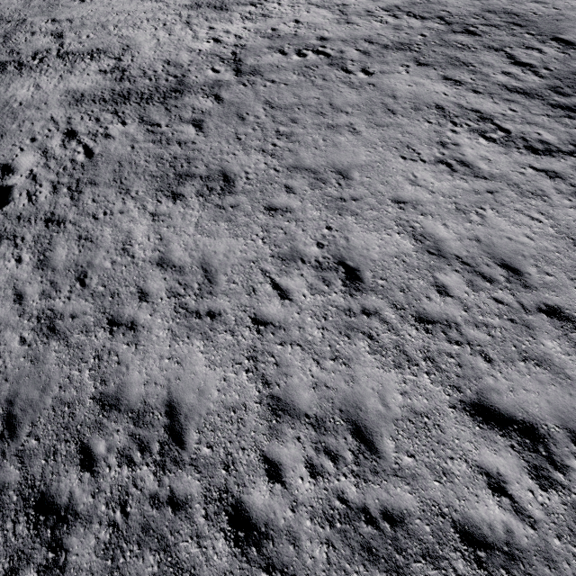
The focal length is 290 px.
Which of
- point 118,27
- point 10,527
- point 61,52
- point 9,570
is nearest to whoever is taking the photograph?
point 9,570

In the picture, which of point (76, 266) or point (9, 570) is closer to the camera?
point (9, 570)

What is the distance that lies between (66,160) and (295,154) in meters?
10.0

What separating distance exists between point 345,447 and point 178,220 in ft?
27.6

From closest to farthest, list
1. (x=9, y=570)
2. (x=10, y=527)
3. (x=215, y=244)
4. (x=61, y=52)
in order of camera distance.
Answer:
(x=9, y=570)
(x=10, y=527)
(x=215, y=244)
(x=61, y=52)

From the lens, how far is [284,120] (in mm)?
12148

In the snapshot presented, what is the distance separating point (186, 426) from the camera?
21.1 ft

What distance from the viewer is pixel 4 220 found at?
10859mm

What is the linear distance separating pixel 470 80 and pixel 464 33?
4.42 m

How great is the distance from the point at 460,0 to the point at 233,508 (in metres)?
25.3

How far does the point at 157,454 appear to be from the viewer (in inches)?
244

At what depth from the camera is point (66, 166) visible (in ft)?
40.2

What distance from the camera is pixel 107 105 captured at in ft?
47.7

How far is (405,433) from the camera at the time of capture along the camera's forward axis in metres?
5.86

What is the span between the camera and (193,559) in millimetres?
5191

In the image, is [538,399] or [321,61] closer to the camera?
[538,399]

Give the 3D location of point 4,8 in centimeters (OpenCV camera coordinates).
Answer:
(-2479, -2439, 2514)

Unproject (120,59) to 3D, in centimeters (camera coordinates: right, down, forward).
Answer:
(-1004, -1365, 1723)

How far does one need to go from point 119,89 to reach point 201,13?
31.7 feet

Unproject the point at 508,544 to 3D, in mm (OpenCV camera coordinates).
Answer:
(3695, 4299, 4836)

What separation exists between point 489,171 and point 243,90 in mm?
11259

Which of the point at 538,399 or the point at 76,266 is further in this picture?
the point at 76,266

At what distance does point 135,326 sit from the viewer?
26.0 feet
